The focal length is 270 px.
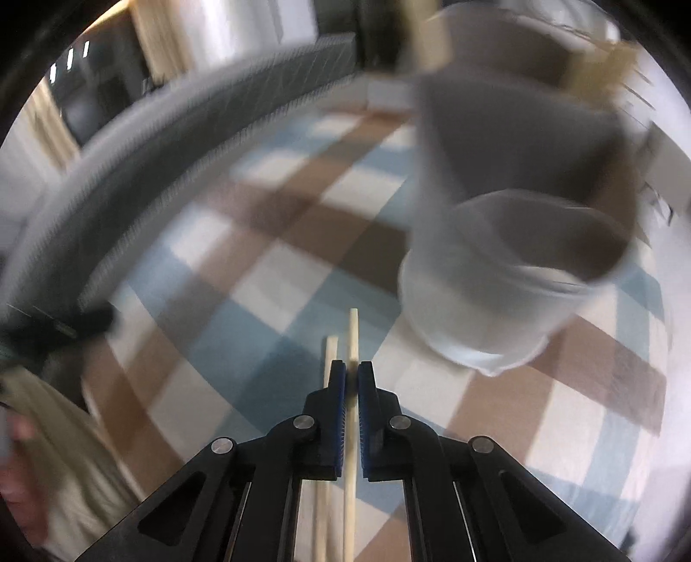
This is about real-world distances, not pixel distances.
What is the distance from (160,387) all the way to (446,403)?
0.221 metres

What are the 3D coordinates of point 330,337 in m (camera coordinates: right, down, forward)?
(-0.016, 0.026, 0.182)

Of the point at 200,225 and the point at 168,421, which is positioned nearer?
the point at 168,421

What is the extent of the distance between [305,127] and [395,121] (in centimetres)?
13.9

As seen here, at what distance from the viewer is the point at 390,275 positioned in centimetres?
20.1

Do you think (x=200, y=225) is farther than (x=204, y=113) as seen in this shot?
No

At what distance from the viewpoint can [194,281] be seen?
219 millimetres

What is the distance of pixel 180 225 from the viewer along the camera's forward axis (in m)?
0.265

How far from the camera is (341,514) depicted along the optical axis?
0.409ft

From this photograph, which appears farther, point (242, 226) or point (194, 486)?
point (242, 226)

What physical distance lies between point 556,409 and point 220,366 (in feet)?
0.818

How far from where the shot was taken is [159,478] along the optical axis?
133 millimetres

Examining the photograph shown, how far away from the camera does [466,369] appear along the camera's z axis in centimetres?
16.1

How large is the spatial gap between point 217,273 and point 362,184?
0.169 meters

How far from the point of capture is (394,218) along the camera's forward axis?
230 mm

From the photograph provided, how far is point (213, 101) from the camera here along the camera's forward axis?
0.435m

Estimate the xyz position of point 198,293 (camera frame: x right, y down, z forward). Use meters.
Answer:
(-0.139, -0.006, 0.212)
